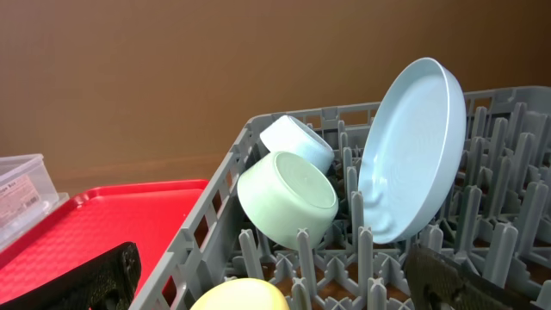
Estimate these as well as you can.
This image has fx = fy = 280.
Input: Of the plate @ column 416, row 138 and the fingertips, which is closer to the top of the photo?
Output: The plate @ column 416, row 138 is closer to the top edge than the fingertips.
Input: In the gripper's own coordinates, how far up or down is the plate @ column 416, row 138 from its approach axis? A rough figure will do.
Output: The TCP, moving up or down in the tool frame to center on the plate @ column 416, row 138, needs to go 4 cm down.
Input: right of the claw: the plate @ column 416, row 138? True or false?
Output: true
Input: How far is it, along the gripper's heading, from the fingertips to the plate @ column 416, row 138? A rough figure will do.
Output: The plate @ column 416, row 138 lies ahead of the gripper tips, along the gripper axis, by 21 cm.
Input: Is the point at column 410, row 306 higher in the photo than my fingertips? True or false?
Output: False.
